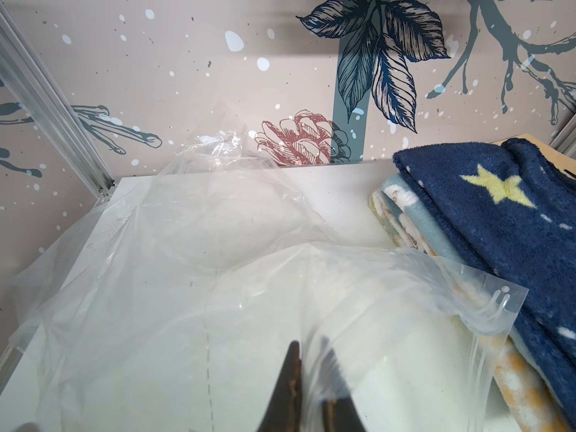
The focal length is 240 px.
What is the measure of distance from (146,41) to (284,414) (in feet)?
1.84

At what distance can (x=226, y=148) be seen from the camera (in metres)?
0.57

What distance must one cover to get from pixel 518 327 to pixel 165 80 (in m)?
0.63

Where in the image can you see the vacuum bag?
(224, 280)

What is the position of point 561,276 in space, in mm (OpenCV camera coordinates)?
(261, 54, 210)

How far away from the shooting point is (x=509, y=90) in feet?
1.78

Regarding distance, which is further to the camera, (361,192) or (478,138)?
(478,138)

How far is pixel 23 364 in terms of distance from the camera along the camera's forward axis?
34.7 cm

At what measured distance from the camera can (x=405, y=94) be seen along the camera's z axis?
53.6 centimetres

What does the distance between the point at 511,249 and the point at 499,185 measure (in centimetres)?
10.1

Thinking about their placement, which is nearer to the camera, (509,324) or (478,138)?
(509,324)

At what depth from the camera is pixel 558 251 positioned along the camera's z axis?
0.23m

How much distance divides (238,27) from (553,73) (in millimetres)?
729

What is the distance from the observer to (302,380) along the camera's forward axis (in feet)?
0.26

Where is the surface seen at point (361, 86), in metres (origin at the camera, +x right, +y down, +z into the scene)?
(0.165, -0.268, 0.520)

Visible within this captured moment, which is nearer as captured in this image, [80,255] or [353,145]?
[80,255]

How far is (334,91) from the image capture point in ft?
1.72

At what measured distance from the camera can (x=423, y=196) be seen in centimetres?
31.9
